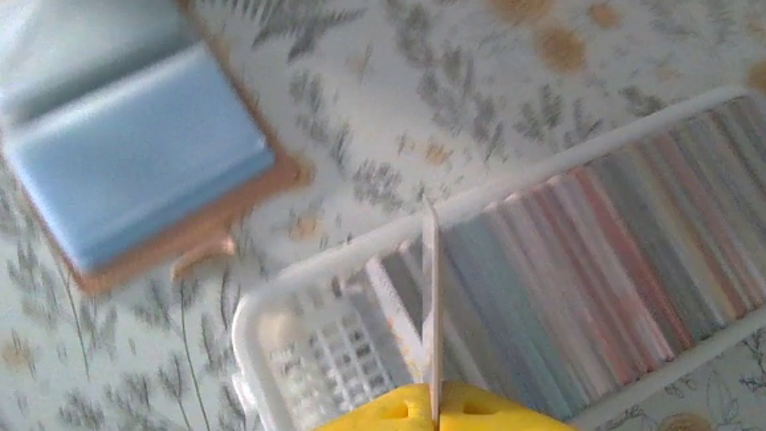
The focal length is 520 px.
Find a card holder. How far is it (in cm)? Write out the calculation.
Location: (139, 147)
Edge pixels: (19, 183), (214, 42)
Size in pixels = √((214 − 19)² + (183 − 42)²) = 241 px
Actual size ≈ 10.6 cm
Distance from the camera = focal length × actual size ÷ size in pixels = 520 × 10.6 ÷ 241 = 22.9 cm
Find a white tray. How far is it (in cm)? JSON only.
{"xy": [293, 340], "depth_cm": 23.0}
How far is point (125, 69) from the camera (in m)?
0.237
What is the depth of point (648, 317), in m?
0.203
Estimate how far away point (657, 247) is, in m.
0.211
